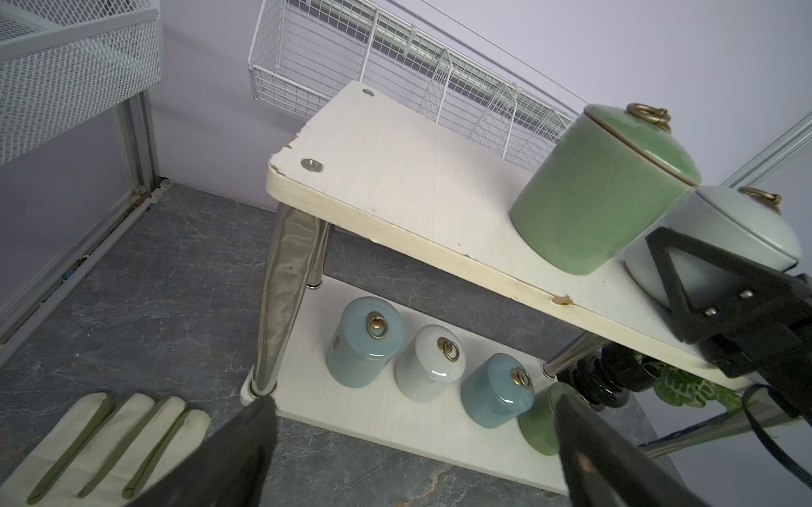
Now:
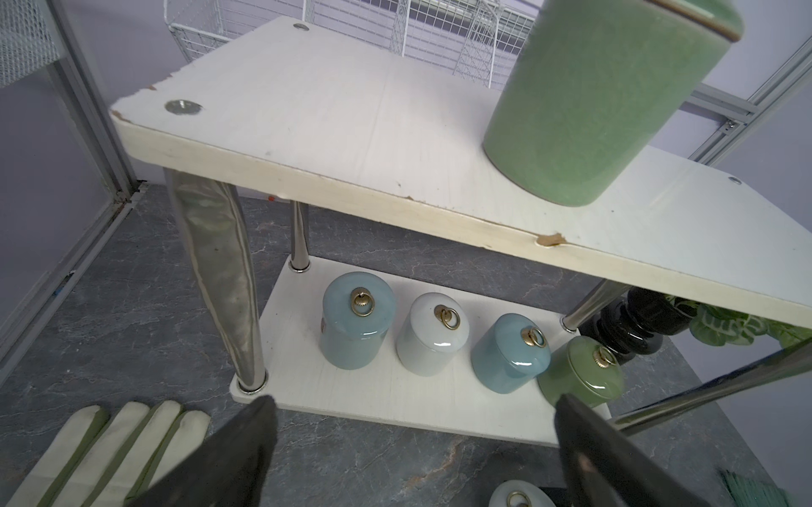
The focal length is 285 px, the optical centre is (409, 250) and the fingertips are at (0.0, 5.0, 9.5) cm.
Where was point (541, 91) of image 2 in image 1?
[561, 188]
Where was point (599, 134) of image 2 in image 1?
[601, 228]
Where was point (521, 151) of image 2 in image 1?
[542, 228]
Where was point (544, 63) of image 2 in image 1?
[565, 170]
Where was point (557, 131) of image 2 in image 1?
[571, 220]
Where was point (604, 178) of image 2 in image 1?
[601, 258]
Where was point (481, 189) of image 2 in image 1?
[512, 253]
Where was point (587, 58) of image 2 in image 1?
[597, 176]
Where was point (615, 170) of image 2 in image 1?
[609, 253]
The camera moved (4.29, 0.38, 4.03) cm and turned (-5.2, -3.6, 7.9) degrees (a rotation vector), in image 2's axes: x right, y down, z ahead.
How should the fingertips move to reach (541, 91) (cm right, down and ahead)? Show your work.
In image 1: (561, 188)
Lens distortion: small, but non-square pixels can throw off triangulation
Depth by eye ≈ 13.4 cm
Right of the camera ≈ 6.2 cm
Down from the camera ≈ -7.0 cm
Offset = (right, down, depth) - fingertips = (6.2, -7.0, 13.4) - (0.0, 5.0, 9.5) = (6.2, -12.0, 3.9) cm
Is that point where the fingertips would close? no
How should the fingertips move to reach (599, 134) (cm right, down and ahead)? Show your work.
In image 1: (601, 228)
Lens distortion: small, but non-square pixels can throw off triangulation
Depth by eye ≈ 13.1 cm
Right of the camera ≈ 8.7 cm
Down from the camera ≈ -5.0 cm
Offset = (right, down, depth) - fingertips = (8.7, -5.0, 13.1) - (0.0, 5.0, 9.5) = (8.7, -10.0, 3.6) cm
Is that point where the fingertips would close? no
